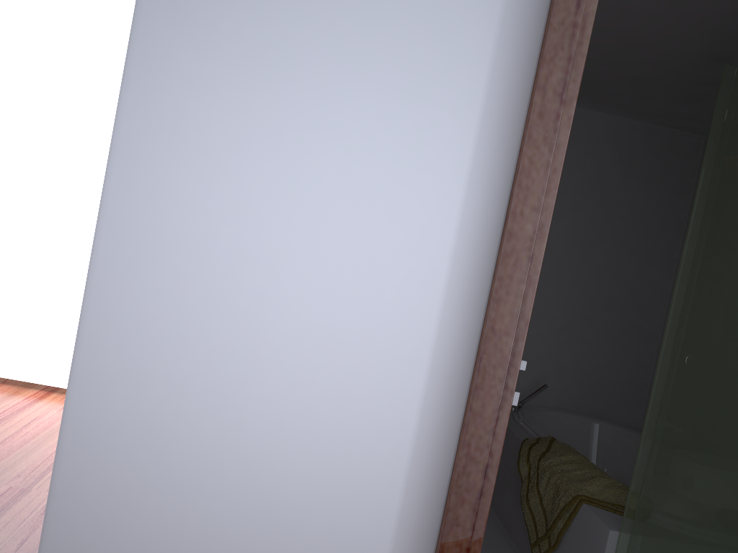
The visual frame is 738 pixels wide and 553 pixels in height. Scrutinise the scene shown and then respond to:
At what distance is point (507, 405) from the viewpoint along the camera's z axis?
1192mm

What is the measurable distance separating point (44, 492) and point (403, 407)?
2.06 m

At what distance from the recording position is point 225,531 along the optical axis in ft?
3.99

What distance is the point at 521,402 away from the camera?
3.81 metres

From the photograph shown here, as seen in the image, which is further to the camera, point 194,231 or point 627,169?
point 627,169

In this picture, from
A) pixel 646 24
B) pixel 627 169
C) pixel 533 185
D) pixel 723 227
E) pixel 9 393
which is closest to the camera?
pixel 533 185

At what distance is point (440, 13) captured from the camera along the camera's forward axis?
1183mm

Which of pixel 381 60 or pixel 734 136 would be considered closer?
pixel 381 60

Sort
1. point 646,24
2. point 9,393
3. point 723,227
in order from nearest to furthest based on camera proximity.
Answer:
1. point 723,227
2. point 646,24
3. point 9,393

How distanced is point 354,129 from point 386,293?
1.02ft

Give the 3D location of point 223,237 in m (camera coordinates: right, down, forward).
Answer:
(-0.27, -0.07, 1.18)

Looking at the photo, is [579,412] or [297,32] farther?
[579,412]

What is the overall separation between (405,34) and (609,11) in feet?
5.43

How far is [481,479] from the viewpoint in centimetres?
119

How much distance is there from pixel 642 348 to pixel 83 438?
11.9ft

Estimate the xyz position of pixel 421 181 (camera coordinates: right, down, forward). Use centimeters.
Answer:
(10, -18, 120)

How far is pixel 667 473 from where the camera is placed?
2050 mm

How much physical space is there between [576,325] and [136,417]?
10.8 ft

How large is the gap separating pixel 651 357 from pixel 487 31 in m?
3.39

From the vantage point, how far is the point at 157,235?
1170 millimetres

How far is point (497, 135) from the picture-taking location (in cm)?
121

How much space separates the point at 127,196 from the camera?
1.16 metres

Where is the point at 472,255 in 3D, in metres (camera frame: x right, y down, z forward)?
(0.20, -0.04, 1.22)
